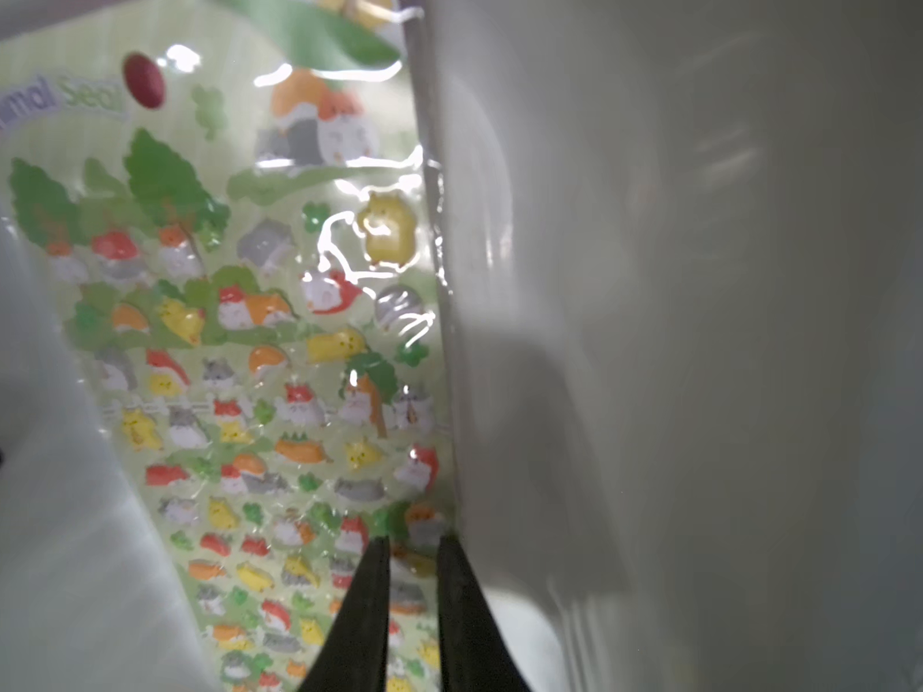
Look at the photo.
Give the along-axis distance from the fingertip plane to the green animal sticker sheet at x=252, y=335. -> 0.006 m.
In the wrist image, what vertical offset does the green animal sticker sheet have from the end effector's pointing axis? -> Up 0.054 m.
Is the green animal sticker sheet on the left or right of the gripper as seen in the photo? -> Left.
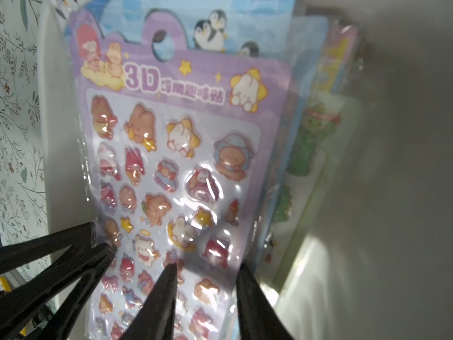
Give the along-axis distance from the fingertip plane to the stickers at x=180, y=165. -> 0.016 m.
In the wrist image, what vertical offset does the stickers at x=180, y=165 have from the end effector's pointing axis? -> Up 0.049 m.
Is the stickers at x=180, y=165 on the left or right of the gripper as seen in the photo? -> Left.
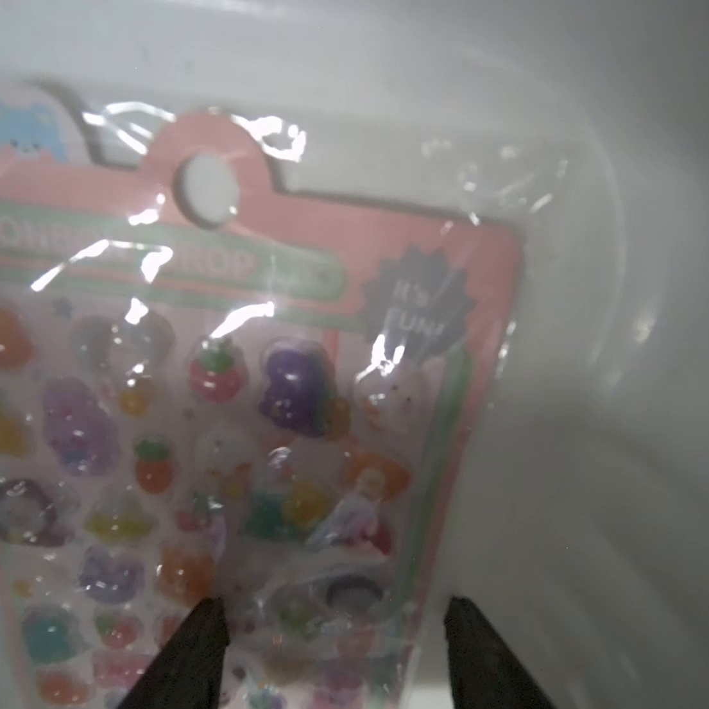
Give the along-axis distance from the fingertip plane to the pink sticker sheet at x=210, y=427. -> 0.009 m.
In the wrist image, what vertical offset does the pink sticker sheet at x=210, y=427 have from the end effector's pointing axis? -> Up 0.042 m.
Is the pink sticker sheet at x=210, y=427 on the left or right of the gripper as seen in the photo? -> Left.
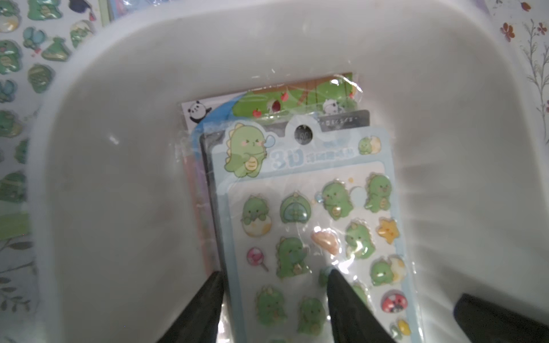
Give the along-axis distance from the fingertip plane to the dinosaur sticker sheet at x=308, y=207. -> 0.008 m.
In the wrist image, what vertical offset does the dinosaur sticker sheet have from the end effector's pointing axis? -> Up 0.035 m.
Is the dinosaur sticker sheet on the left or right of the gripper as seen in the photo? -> Right.
